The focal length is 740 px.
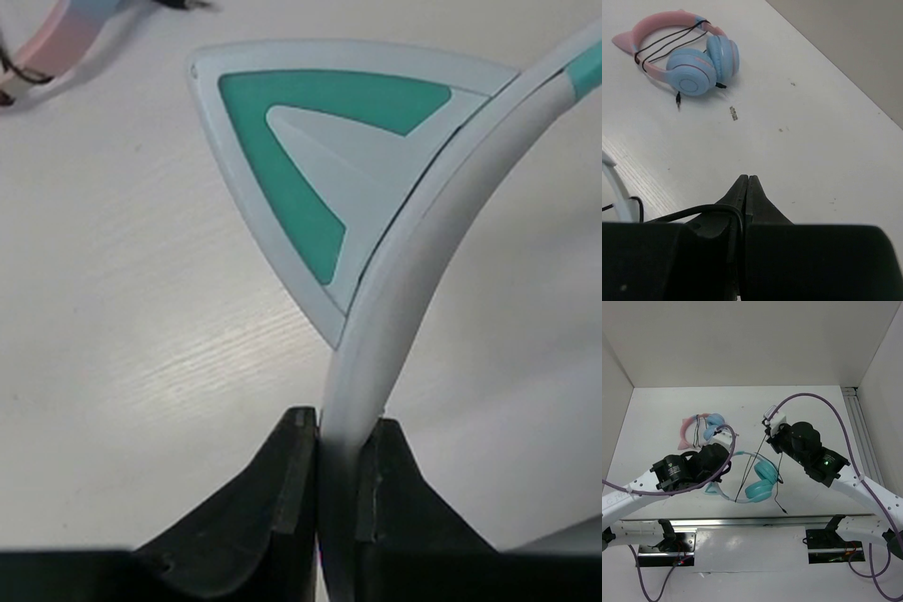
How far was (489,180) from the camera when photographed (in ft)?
0.379

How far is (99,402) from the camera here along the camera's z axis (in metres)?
0.398

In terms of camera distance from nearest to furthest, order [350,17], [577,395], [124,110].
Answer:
[577,395], [350,17], [124,110]

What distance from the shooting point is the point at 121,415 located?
39.5 centimetres

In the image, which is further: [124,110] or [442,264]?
[124,110]

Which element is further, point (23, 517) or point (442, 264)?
point (23, 517)

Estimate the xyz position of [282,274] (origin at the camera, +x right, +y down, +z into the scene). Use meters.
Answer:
(-0.003, -0.004, 0.121)

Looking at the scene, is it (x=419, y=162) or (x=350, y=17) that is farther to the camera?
(x=350, y=17)

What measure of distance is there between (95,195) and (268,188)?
0.299 meters

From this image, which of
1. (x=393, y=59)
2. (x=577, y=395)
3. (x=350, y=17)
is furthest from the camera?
(x=350, y=17)

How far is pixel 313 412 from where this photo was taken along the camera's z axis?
14.5 centimetres

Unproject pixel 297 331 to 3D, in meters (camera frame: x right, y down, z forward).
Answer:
(-0.001, 0.015, 0.375)

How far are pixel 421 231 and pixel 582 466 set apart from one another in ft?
0.889

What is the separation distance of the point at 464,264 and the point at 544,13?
0.408 ft

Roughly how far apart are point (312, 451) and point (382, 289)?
0.094ft

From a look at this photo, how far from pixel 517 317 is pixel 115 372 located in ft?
0.681

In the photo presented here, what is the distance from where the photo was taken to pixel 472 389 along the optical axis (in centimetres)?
35.5

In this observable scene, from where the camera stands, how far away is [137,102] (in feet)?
1.293

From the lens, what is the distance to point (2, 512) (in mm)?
410

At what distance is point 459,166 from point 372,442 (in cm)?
4.7

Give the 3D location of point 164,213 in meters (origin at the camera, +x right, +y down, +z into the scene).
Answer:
(-0.068, -0.044, 0.390)

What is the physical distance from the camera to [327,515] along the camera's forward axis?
4.71 inches

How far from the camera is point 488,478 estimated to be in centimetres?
35.3
